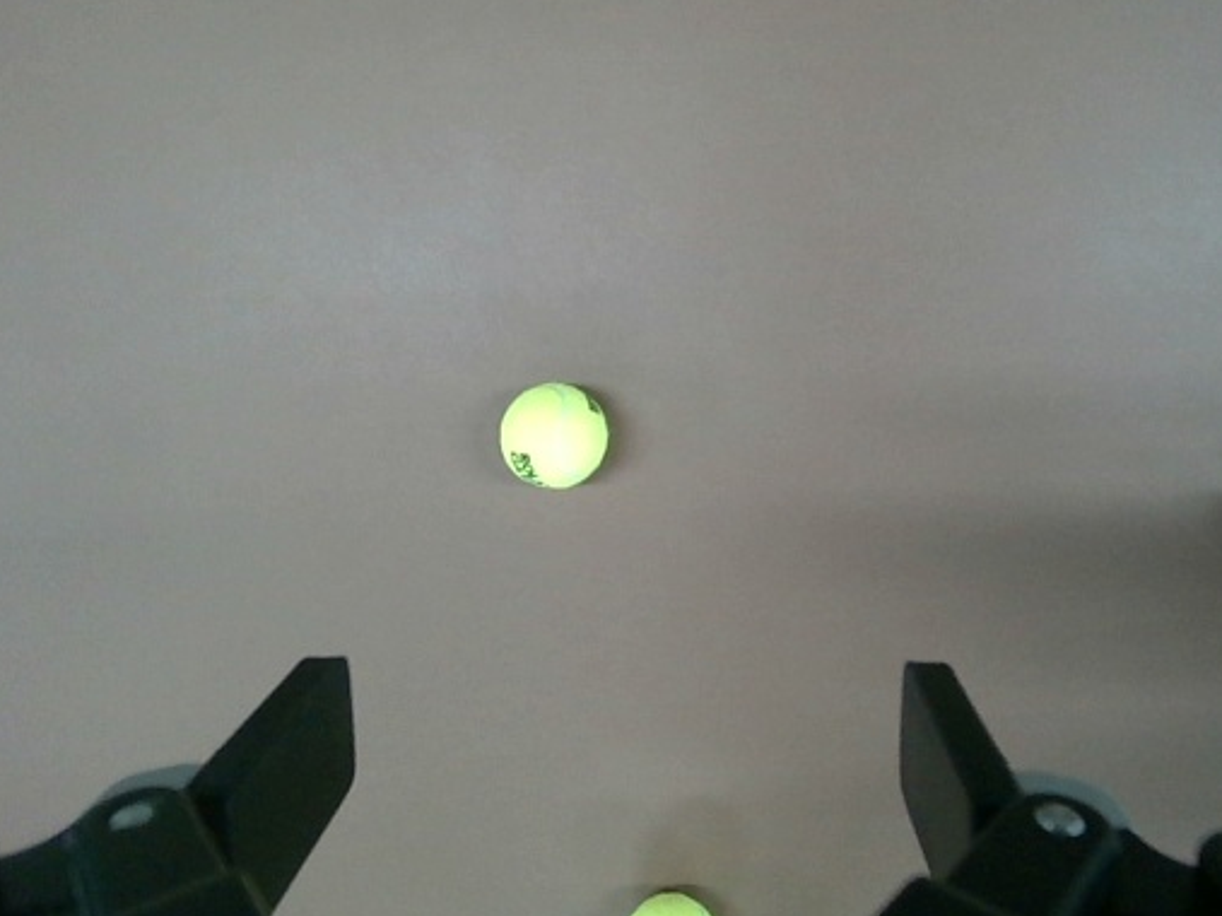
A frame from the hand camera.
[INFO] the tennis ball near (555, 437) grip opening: 2.8 inches.
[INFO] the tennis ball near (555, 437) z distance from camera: 22.9 inches.
